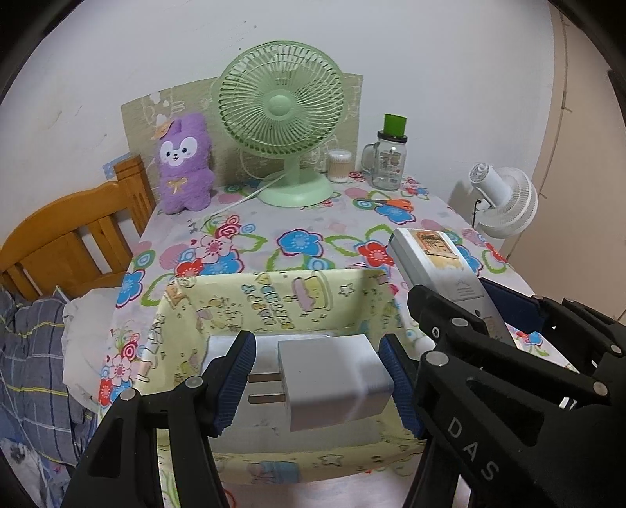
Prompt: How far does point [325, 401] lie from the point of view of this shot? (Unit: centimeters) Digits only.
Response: 8.3

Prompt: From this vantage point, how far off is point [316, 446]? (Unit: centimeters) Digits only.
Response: 17.4

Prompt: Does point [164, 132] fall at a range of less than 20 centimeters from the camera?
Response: no

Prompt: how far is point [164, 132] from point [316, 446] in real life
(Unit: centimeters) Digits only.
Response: 60.0

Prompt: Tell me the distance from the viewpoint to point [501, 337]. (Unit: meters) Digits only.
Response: 0.097

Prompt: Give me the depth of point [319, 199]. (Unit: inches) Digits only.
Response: 19.2

